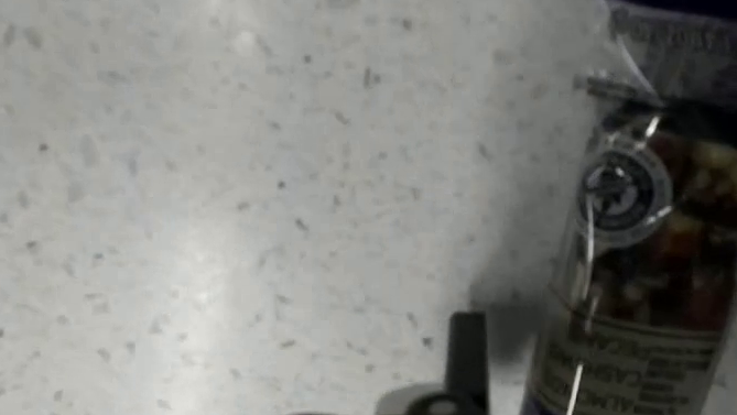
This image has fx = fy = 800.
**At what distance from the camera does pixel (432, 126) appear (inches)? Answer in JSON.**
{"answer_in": 6.0}

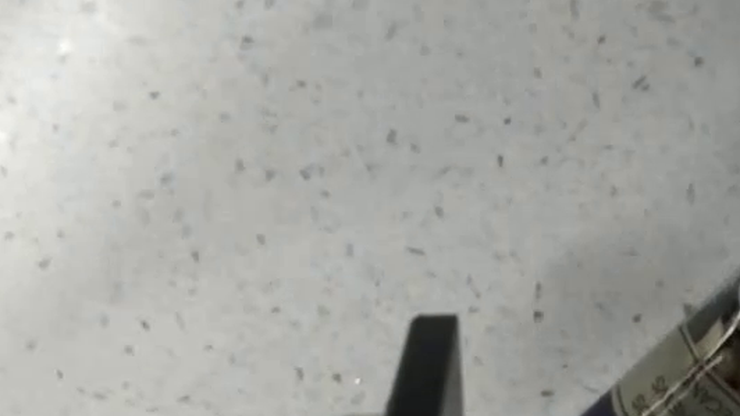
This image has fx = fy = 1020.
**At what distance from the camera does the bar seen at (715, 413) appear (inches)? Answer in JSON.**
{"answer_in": 7.8}

